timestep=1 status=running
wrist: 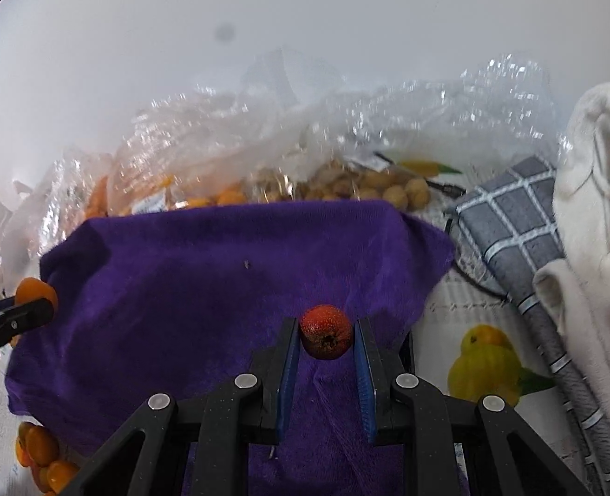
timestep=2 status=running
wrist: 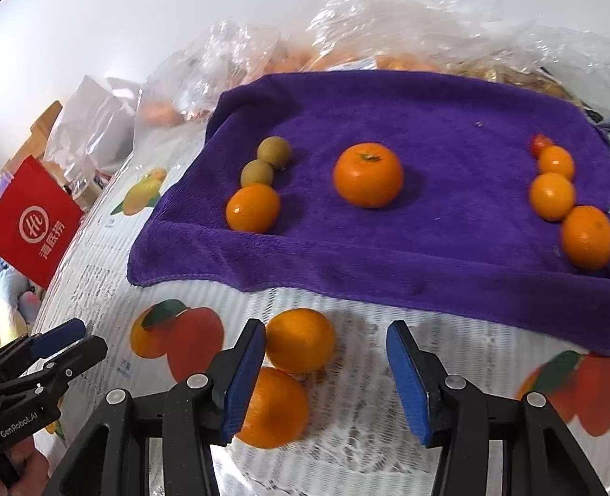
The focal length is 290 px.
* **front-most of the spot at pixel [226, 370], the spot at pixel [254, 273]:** the spot at pixel [226, 370]
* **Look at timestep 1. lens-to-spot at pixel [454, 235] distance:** 208 millimeters
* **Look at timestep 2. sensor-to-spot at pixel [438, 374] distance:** 72 millimeters
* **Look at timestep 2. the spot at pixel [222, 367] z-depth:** 82 millimeters
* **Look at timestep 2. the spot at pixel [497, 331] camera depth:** 120 millimeters
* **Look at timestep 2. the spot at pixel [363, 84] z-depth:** 241 millimeters
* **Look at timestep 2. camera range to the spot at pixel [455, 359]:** 120 millimeters
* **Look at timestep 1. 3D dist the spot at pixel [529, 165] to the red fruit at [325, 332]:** 219 millimeters
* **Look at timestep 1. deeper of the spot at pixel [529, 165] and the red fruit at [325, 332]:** the spot at pixel [529, 165]
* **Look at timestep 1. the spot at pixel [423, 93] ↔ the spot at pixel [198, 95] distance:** 201 millimeters
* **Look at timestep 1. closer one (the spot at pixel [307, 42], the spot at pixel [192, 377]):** the spot at pixel [192, 377]
